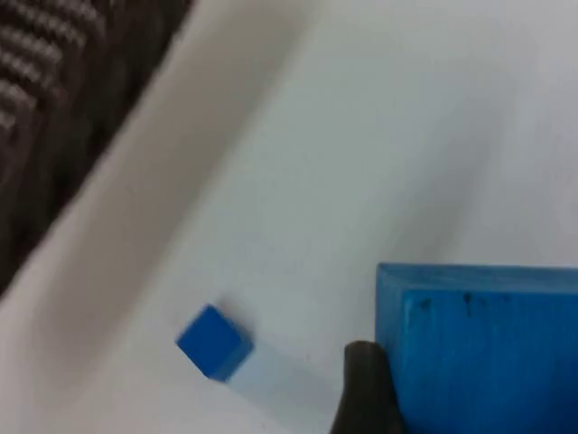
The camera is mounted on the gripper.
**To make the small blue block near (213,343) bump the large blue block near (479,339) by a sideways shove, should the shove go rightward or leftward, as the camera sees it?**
Rightward.

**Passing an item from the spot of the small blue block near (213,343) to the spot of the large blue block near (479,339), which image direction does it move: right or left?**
Right.

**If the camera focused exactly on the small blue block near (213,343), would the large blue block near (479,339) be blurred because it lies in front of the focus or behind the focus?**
In front of the focus.

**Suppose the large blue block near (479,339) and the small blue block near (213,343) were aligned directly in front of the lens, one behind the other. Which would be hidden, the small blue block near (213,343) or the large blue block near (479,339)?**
The small blue block.

